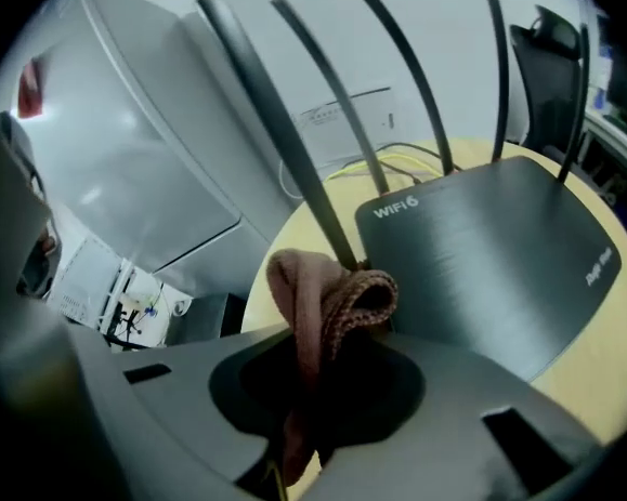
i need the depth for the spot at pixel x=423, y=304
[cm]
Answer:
8.5 cm
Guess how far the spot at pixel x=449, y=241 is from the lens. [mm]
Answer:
95 mm
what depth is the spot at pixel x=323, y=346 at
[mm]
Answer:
82 mm
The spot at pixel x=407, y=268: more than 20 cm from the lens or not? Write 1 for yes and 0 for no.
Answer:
0
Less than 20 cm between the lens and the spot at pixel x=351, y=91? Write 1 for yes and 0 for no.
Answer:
0
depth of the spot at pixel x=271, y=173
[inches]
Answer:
29.8 in
